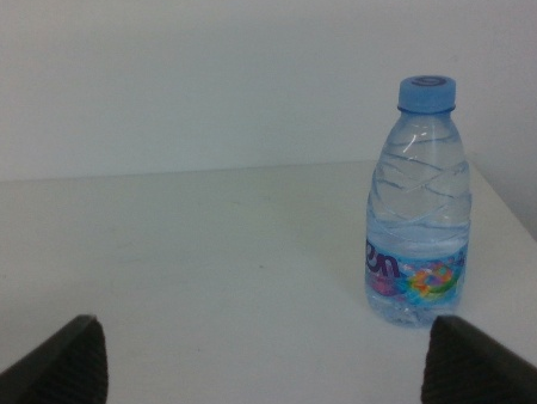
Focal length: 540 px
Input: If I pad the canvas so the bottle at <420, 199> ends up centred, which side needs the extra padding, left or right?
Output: Right
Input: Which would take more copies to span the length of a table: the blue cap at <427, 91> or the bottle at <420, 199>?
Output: The blue cap
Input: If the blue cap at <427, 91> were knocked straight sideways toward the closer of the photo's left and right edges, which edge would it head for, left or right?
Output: Right
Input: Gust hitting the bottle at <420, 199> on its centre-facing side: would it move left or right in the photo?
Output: Right
